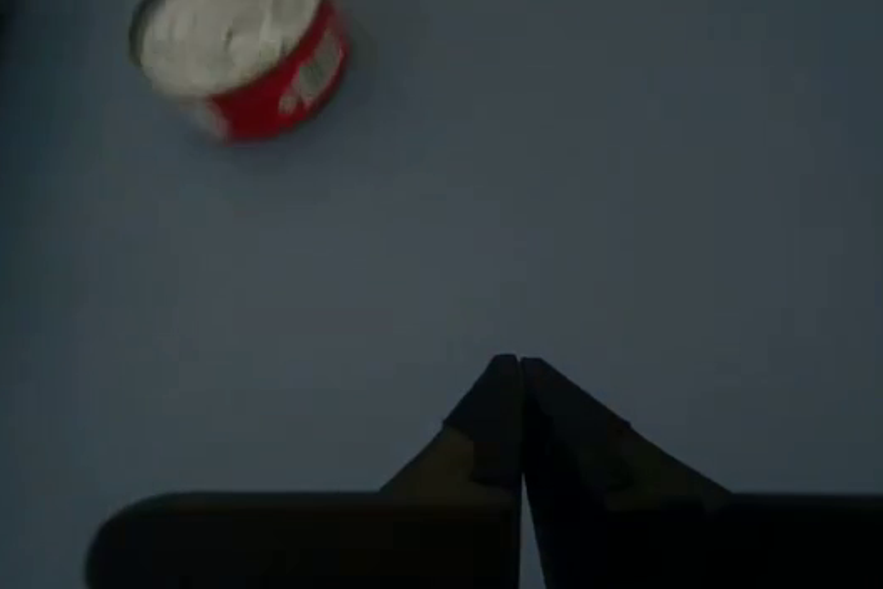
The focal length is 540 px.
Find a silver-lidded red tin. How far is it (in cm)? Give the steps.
Location: (236, 46)
Edges: (137, 63), (345, 63)
Size in pixels = 345 - 137 = 208 px
True size: about 8.1 cm
Depth = focal length * true size / size in pixels = 540 * 8.1 / 208 = 21.0 cm
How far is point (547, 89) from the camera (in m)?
0.217
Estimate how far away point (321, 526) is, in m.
0.035
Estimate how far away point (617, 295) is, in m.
0.182
